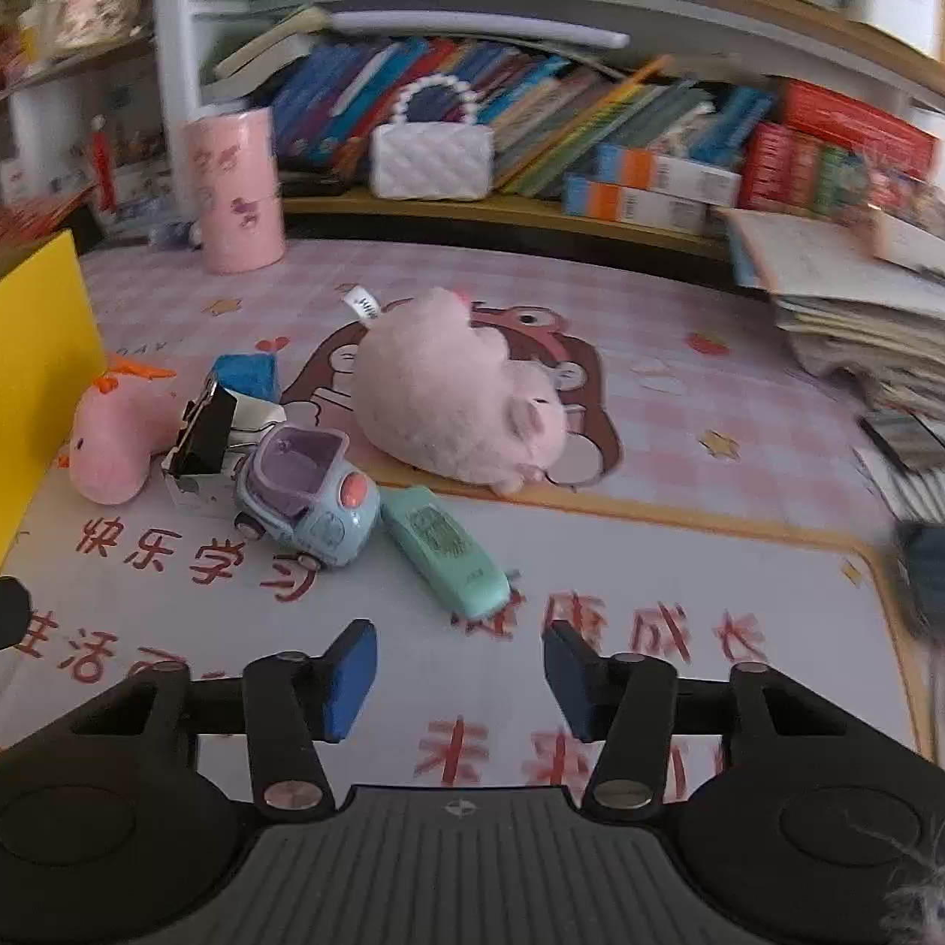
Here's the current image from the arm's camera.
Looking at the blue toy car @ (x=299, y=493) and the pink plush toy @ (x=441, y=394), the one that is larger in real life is the pink plush toy.
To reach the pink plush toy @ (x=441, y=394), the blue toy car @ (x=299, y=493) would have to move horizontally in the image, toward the right.
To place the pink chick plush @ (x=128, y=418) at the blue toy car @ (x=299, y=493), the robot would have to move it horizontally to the right in the image.
